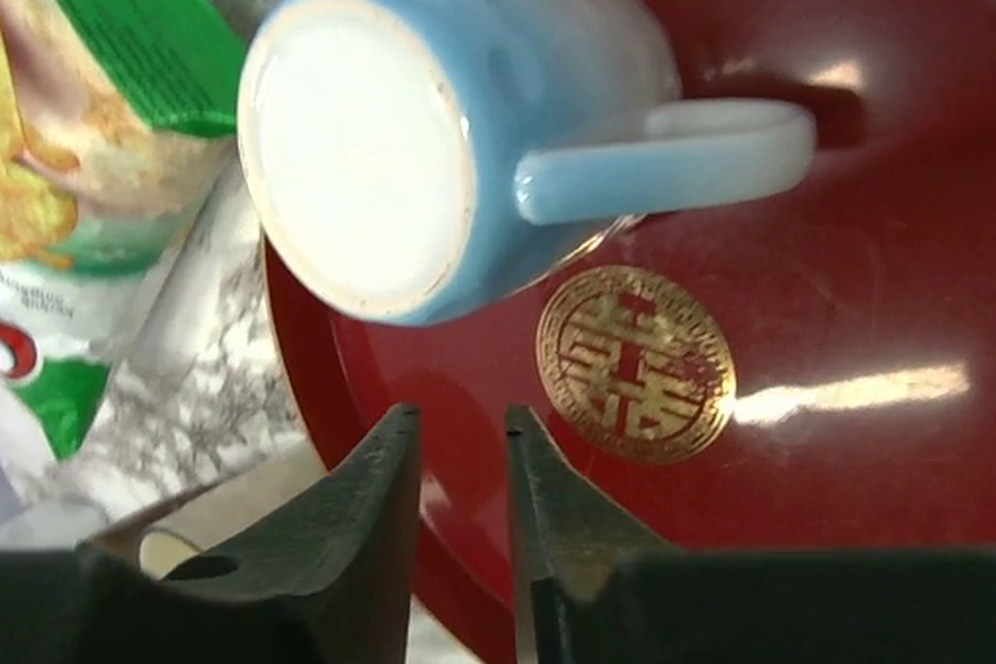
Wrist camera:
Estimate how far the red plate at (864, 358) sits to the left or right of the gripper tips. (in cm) 10.7 cm to the right, approximately.
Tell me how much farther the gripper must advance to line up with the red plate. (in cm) Approx. 4.5 cm.
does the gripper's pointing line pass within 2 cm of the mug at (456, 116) no
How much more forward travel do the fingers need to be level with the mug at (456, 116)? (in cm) The mug at (456, 116) is 4.4 cm ahead.
